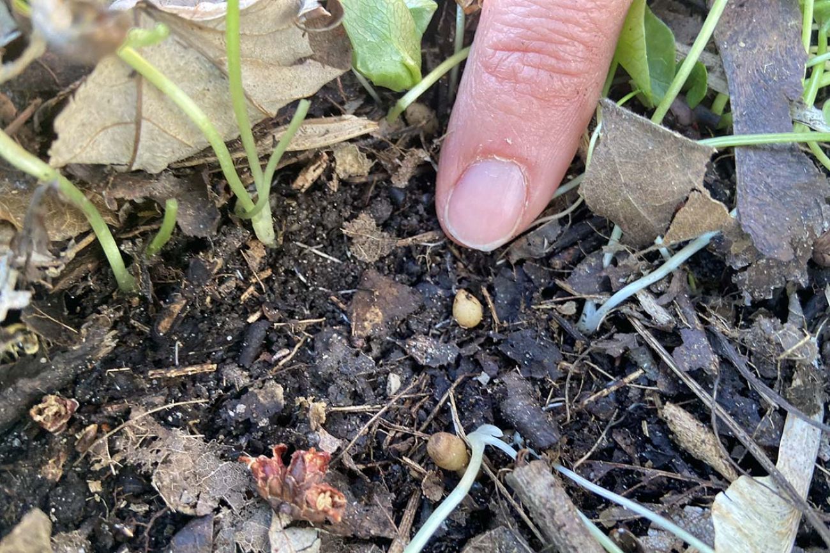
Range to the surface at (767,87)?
approx. 12.5 centimeters
